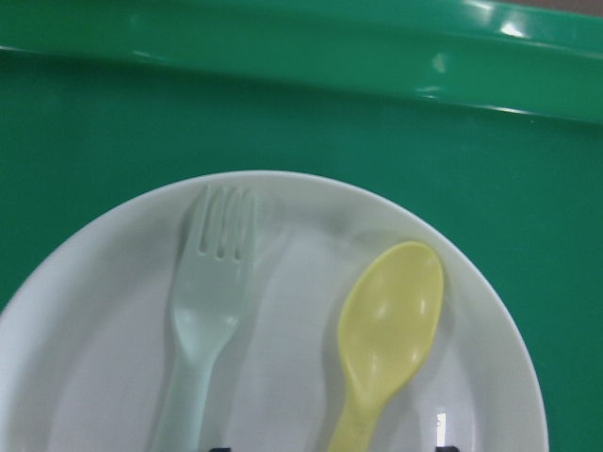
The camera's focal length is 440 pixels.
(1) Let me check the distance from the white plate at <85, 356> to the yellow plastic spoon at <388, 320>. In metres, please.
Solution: approx. 0.107 m
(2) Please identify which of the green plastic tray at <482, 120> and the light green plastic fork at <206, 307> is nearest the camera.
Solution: the light green plastic fork
